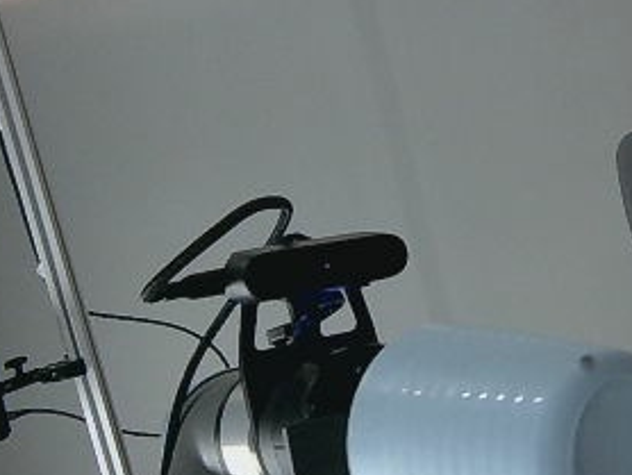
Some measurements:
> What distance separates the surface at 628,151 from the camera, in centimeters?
about 225.7 cm
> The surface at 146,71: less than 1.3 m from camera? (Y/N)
N
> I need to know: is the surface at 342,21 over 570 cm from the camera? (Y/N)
N
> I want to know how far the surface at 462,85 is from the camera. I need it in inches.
about 97.6 in
